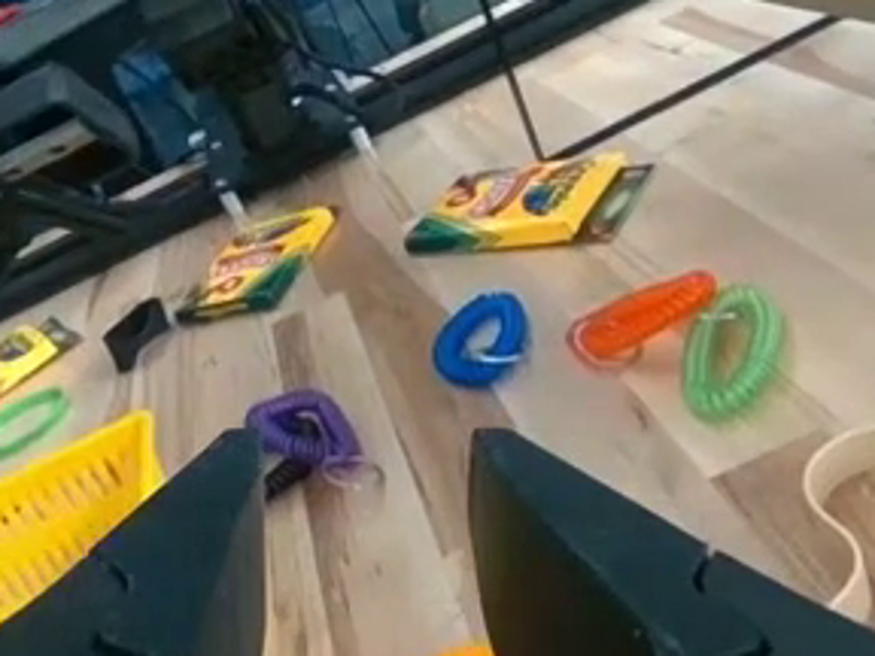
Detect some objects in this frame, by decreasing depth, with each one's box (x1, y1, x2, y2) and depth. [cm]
- black plastic part: [103, 298, 170, 374], 61.5 cm
- yellow crayon box: [176, 207, 337, 322], 59.5 cm
- yellow crayon box: [404, 155, 650, 255], 48.1 cm
- purple coil wristband: [246, 389, 362, 465], 41.9 cm
- orange coil wristband: [568, 270, 717, 364], 38.2 cm
- green coil wristband: [684, 285, 784, 422], 32.5 cm

